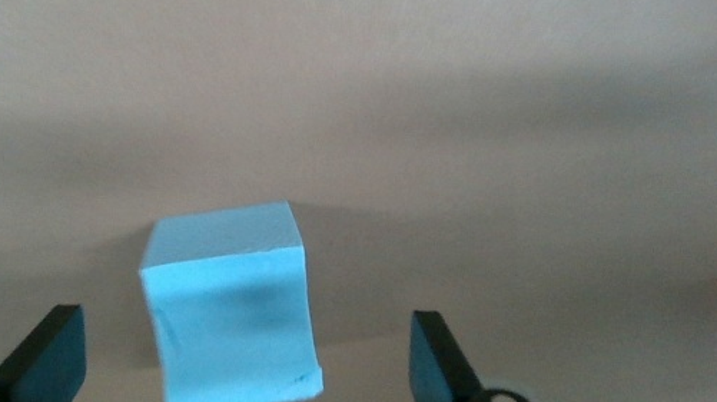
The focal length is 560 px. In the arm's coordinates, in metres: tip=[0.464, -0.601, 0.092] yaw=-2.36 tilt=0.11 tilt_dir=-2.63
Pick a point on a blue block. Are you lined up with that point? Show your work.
Blue block: pixel (231, 312)
Going straight down, the gripper lands at: (245, 303)
Error right in the picture ≈ -0.005 m
Error up in the picture ≈ -0.002 m
Picture right, in the arm's axes = (cos(yaw), sin(yaw)) = (cos(-2.36), sin(-2.36)) = (-0.710, -0.704)
Picture up, in the arm's axes = (-sin(yaw), cos(yaw)) = (0.704, -0.710)
Move = error right × picture right + error up × picture up = -0.005 × (-0.710, -0.704) + (-0.002) × (0.704, -0.710) = (0.002, 0.005) m
Goal = tip + move = (0.464, -0.601) + (0.002, 0.005) = (0.466, -0.596) m
Distance to move = √(0.002² + 0.005²) = 0.005 m
Lined up (within 0.02 m)? 0.005 < 0.02, so yes
